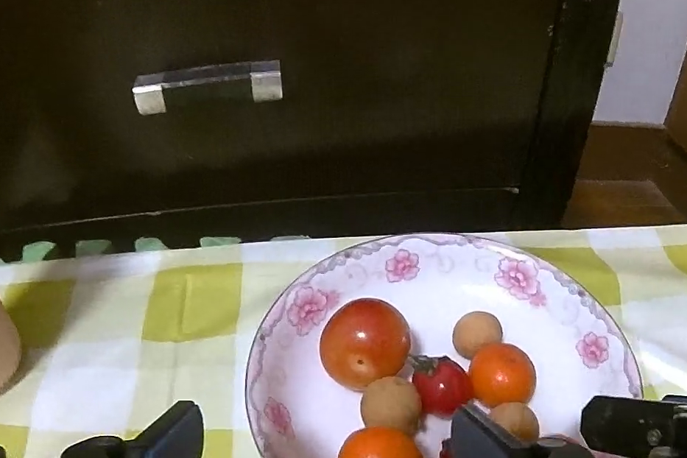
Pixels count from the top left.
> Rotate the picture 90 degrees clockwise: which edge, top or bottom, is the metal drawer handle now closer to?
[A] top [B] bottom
[A]
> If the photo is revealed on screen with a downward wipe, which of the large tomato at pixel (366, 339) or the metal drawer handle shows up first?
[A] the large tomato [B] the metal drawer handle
[B]
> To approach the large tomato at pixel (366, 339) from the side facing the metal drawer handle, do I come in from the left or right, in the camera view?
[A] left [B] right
[A]
